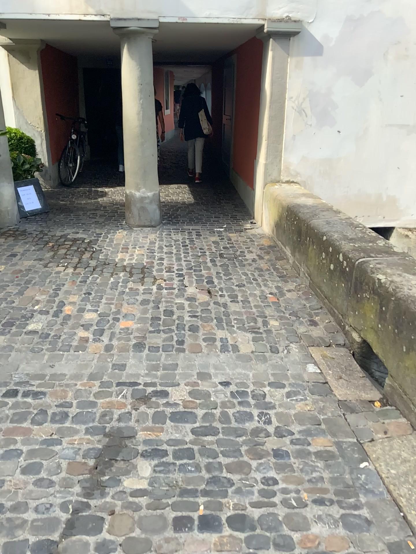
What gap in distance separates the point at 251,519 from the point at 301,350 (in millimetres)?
1425

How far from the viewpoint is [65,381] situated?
265 cm

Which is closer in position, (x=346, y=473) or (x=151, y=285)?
(x=346, y=473)

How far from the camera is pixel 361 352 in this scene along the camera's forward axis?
3285 millimetres

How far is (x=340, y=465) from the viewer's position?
2.13 metres

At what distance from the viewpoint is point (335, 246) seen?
134 inches

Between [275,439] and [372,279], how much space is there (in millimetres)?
1152

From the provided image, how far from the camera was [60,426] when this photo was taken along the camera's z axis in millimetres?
2273

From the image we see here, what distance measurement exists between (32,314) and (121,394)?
4.16 feet

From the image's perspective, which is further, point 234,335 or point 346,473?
point 234,335

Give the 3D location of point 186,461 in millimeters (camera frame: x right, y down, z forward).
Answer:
(-95, 868, 2104)

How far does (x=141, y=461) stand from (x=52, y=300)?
193 cm

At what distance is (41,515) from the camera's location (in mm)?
1787

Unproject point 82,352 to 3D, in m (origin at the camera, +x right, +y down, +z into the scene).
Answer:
(-0.80, 0.52, 2.95)

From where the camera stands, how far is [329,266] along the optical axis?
348 cm

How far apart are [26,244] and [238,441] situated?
3.61m

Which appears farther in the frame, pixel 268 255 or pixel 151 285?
pixel 268 255

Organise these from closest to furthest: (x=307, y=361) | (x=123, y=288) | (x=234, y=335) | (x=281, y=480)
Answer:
1. (x=281, y=480)
2. (x=307, y=361)
3. (x=234, y=335)
4. (x=123, y=288)

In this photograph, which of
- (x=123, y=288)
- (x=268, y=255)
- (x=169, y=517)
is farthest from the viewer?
(x=268, y=255)

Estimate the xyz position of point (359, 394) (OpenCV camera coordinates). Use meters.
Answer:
(0.89, 0.72, 2.68)

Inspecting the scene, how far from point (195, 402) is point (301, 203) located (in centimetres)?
276

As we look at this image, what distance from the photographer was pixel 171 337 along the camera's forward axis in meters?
3.18

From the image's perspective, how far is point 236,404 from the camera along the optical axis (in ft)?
8.23
